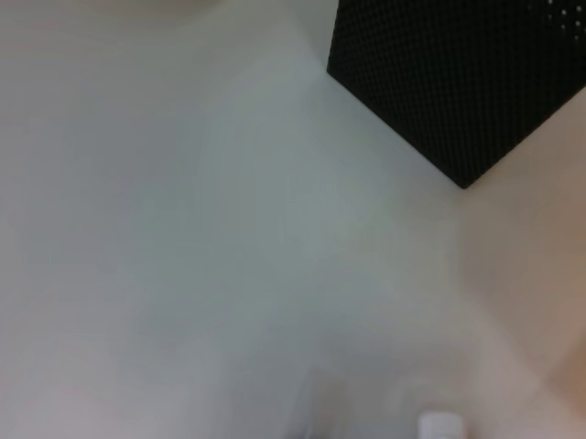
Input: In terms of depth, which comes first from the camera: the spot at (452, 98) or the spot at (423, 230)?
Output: In the comparison between the spot at (452, 98) and the spot at (423, 230), the closer to the camera is the spot at (452, 98).
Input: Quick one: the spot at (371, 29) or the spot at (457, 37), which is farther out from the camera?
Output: Given the spot at (457, 37) and the spot at (371, 29), the farther one from the lens is the spot at (371, 29).
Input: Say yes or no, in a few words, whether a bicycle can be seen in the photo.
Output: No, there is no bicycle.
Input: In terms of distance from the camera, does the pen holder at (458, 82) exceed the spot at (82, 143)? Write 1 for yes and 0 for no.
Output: 0
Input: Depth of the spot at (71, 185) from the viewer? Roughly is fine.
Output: The spot at (71, 185) sits 20 cm from the camera.
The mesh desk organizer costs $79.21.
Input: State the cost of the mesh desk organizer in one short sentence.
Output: The mesh desk organizer costs $79.21.
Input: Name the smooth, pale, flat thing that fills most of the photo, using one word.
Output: Table
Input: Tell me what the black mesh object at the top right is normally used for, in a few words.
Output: Holding pens or small items
